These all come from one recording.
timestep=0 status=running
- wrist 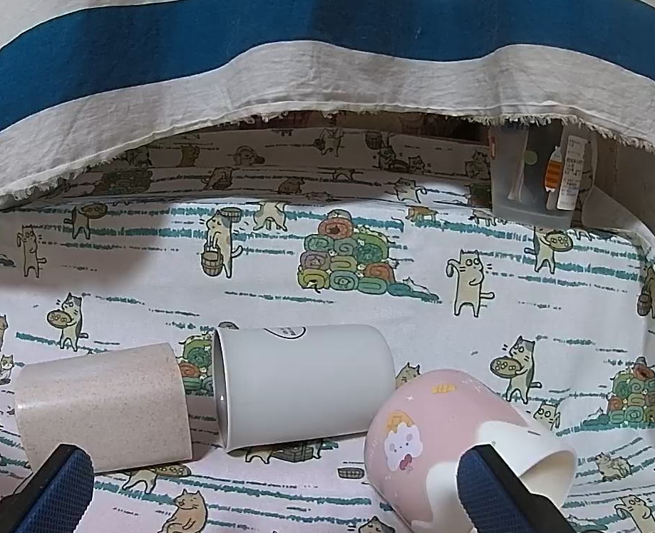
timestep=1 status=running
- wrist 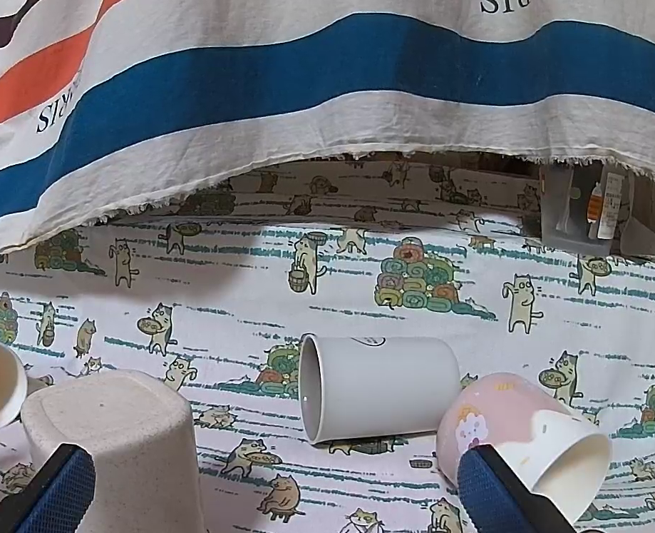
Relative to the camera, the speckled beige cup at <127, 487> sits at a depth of 12.5 cm.
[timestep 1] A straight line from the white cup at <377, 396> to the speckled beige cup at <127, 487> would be 19.1 cm long.
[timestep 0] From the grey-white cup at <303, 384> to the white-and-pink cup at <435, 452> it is 9.6 cm.
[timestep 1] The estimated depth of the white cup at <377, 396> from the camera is 28.6 cm.
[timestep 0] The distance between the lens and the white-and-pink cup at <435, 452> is 17.5 cm.
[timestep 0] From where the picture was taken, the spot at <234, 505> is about 21.0 cm away.
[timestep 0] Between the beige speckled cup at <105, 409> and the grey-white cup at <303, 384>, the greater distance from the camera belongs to the grey-white cup.
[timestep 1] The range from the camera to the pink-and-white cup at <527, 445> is 19.3 cm.
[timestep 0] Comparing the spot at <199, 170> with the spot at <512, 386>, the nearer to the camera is the spot at <512, 386>.
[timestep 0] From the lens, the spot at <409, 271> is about 32.7 cm away.
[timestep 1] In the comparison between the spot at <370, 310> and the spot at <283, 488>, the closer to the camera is the spot at <283, 488>.
